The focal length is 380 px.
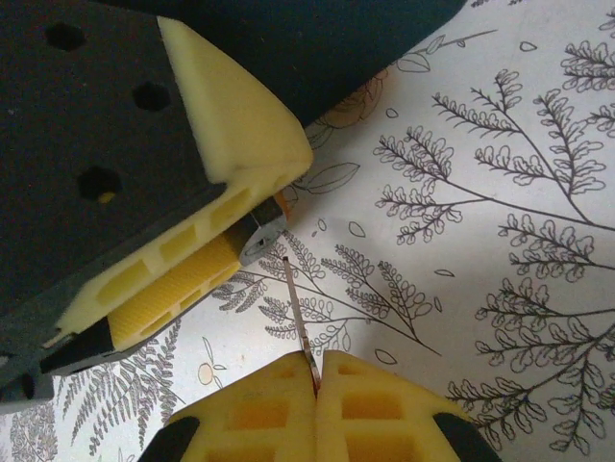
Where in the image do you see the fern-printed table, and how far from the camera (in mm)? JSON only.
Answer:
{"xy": [499, 192], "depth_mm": 91}

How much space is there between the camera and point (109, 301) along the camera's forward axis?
0.066m

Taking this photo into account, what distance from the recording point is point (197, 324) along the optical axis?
0.150m

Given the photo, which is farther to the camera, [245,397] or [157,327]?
[157,327]

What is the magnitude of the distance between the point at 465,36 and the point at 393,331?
0.084m

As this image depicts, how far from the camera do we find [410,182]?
0.347 ft

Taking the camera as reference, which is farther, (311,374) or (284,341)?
(284,341)

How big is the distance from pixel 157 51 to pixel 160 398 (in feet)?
0.461

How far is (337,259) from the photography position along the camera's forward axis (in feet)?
0.379

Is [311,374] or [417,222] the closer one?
[311,374]

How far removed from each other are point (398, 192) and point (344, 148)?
1.02 inches

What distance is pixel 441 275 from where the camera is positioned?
95 millimetres

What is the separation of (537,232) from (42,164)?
0.312ft

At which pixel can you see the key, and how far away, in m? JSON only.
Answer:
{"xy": [298, 313], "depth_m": 0.116}

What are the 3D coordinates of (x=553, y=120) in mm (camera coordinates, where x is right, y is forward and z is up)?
(57, 86, 26)

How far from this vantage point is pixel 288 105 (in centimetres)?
11.6

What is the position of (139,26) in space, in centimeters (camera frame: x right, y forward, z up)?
(-3.0, 6.6, 3.6)

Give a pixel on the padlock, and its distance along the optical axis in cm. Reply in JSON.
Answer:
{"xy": [261, 239], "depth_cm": 9.3}

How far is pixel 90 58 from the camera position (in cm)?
6.0

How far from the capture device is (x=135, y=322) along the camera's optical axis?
0.094 meters
